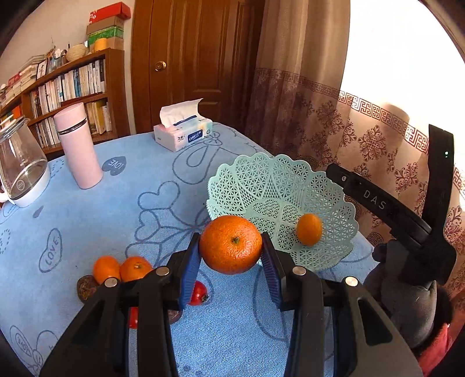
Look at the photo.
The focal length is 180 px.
In reality, the orange seen at (230, 245) is 38 millimeters wide.
A string stretched from the tissue pack seen at (184, 132) to the pink flask seen at (84, 151) would measure 227 millimeters.
As for the orange seen at (230, 245) and the tissue pack, the farther away is the tissue pack.
